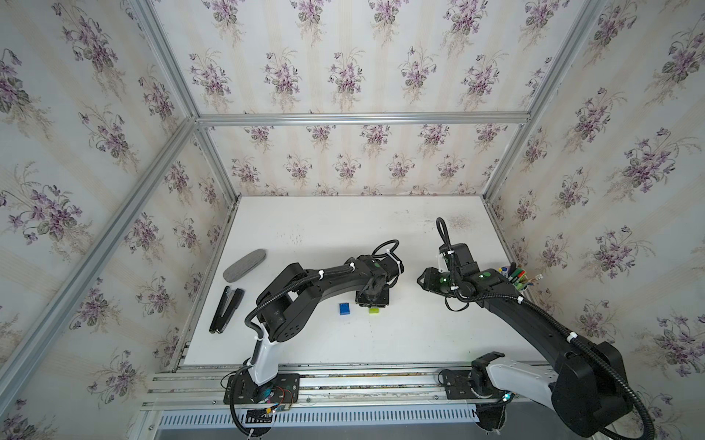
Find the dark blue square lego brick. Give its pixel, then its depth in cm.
(344, 307), 87.7 cm
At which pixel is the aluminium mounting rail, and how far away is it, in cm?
(183, 388), 75.1 cm
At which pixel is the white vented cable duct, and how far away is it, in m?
(285, 418), 0.698 m
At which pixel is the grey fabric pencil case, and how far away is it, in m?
(242, 264), 0.952 m
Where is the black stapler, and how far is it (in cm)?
(232, 297), 88.7 cm
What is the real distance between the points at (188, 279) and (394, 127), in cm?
92.9
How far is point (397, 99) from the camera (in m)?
0.945
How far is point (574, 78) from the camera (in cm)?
81.1
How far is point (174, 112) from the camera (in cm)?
85.9
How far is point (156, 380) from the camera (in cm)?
76.4
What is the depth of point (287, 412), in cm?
70.5
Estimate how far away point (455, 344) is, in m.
0.829
